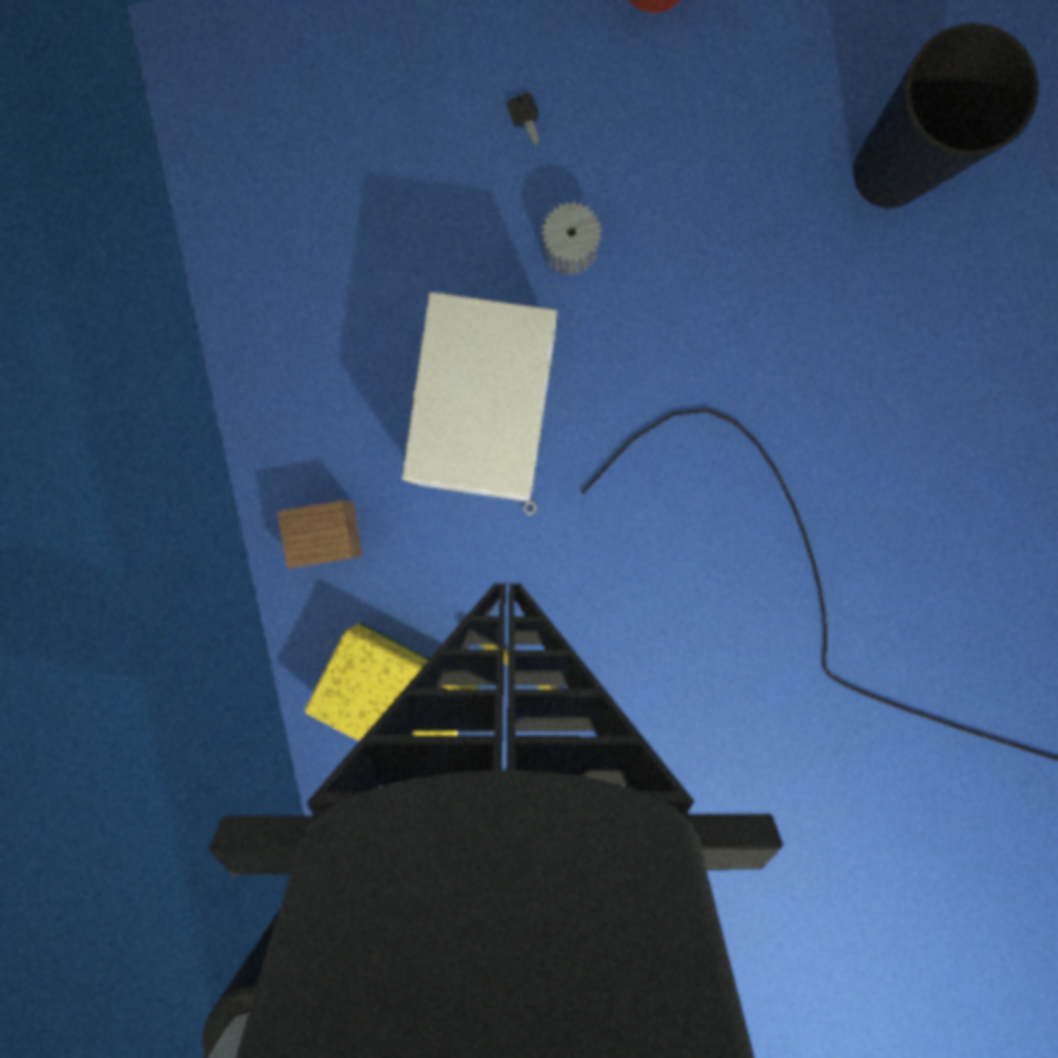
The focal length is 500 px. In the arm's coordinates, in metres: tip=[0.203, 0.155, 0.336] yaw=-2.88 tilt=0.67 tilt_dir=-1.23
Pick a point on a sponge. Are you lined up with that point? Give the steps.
Sponge: pixel (365, 681)
Where the gripper would land if lowered straight down: (527, 547)
Error right in the picture ≈ -0.121 m
Error up in the picture ≈ -0.103 m
Picture right, in the arm's axes = (cos(yaw), sin(yaw)) = (cos(-2.88), sin(-2.88)) = (-0.966, -0.259)
Picture up, in the arm's axes = (-sin(yaw), cos(yaw)) = (0.259, -0.966)
Move = error right × picture right + error up × picture up = -0.121 × (-0.966, -0.259) + (-0.103) × (0.259, -0.966) = (0.090, 0.131) m
Target = tip + move = (0.203, 0.155) + (0.090, 0.131) = (0.293, 0.286) m
Distance to move = √(0.090² + 0.131²) = 0.159 m
Lined up (within 0.02 m)? 0.159 ≥ 0.02, so no
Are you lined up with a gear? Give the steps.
Gear: pixel (571, 238)
Where the gripper would land if lowered straight down: (527, 547)
Error right in the picture ≈ 0.029 m
Error up in the picture ≈ 0.237 m
Picture right, in the arm's axes = (cos(yaw), sin(yaw)) = (cos(-2.88), sin(-2.88)) = (-0.966, -0.259)
Picture up, in the arm's axes = (-sin(yaw), cos(yaw)) = (0.259, -0.966)
Move = error right × picture right + error up × picture up = 0.029 × (-0.966, -0.259) + 0.237 × (0.259, -0.966) = (0.033, -0.236) m
Target = tip + move = (0.203, 0.155) + (0.033, -0.236) = (0.236, -0.081) m
Distance to move = √(0.033² + (-0.236)²) = 0.238 m
Lined up (within 0.02 m)? 0.238 ≥ 0.02, so no
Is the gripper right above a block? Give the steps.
Block: pixel (320, 533)
Where the gripper would land if lowered straight down: (527, 547)
Error right in the picture ≈ -0.159 m
Error up in the picture ≈ 0.008 m
Picture right, in the arm's axes = (cos(yaw), sin(yaw)) = (cos(-2.88), sin(-2.88)) = (-0.966, -0.259)
Picture up, in the arm's axes = (-sin(yaw), cos(yaw)) = (0.259, -0.966)
Move = error right × picture right + error up × picture up = -0.159 × (-0.966, -0.259) + 0.008 × (0.259, -0.966) = (0.156, 0.033) m
Target = tip + move = (0.203, 0.155) + (0.156, 0.033) = (0.359, 0.188) m
Distance to move = √(0.156² + 0.033²) = 0.159 m
Lined up (within 0.02 m)? 0.159 ≥ 0.02, so no
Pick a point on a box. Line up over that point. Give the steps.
Box: pixel (480, 395)
Where the gripper would land if lowered straight down: (527, 547)
Error right in the picture ≈ -0.034 m
Error up in the picture ≈ 0.106 m
Picture right, in the arm's axes = (cos(yaw), sin(yaw)) = (cos(-2.88), sin(-2.88)) = (-0.966, -0.259)
Picture up, in the arm's axes = (-sin(yaw), cos(yaw)) = (0.259, -0.966)
Move = error right × picture right + error up × picture up = -0.034 × (-0.966, -0.259) + 0.106 × (0.259, -0.966) = (0.060, -0.094) m
Target = tip + move = (0.203, 0.155) + (0.060, -0.094) = (0.263, 0.061) m
Distance to move = √(0.060² + (-0.094)²) = 0.112 m
Lined up to begin with (within 0.02 m)? 0.112 ≥ 0.02, so no
